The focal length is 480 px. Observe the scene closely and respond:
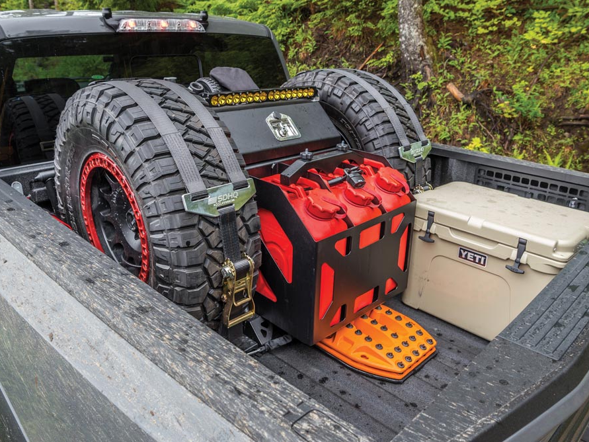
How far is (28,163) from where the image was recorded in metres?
2.53

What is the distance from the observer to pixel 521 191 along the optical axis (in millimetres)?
2736

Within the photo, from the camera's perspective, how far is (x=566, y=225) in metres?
2.12

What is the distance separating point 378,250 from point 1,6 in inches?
710

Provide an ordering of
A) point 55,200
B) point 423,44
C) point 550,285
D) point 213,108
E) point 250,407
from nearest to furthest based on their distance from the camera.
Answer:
point 250,407
point 550,285
point 213,108
point 55,200
point 423,44

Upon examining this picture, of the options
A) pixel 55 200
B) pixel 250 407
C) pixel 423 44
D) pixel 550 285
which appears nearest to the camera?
pixel 250 407

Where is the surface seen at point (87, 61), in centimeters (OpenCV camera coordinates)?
(-116, -89, 267)

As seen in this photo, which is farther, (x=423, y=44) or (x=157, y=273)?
(x=423, y=44)

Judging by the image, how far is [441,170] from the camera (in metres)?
3.06

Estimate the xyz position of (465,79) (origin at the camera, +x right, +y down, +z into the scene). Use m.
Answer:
(2.38, -1.97, 6.69)

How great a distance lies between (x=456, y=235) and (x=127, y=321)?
168cm

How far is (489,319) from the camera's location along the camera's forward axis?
7.49ft

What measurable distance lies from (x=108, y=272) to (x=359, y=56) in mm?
7434

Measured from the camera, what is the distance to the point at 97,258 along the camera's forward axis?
1.43 metres

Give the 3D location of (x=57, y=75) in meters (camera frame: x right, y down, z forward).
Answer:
(-1.29, -0.79, 2.60)

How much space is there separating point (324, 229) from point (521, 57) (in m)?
5.80

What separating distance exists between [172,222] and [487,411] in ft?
3.78

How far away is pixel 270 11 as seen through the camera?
913 centimetres

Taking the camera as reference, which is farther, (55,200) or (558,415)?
(55,200)

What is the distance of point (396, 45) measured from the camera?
24.6 ft

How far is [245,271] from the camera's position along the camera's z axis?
1818 millimetres

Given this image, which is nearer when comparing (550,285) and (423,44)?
(550,285)

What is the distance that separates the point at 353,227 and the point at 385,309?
659 millimetres
